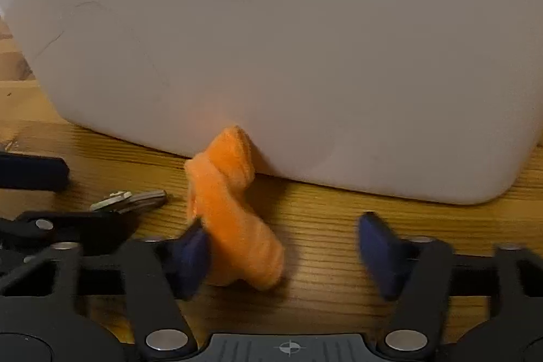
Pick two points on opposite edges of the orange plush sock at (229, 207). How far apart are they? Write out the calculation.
Real size: about 5.7 cm
Edges: (211, 141), (251, 286)
Apparent size = sqrt((251 - 211)^2 + (286 - 141)^2) = 150 px
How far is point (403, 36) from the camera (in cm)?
10.9
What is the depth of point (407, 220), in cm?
17.1
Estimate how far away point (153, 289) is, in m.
0.07
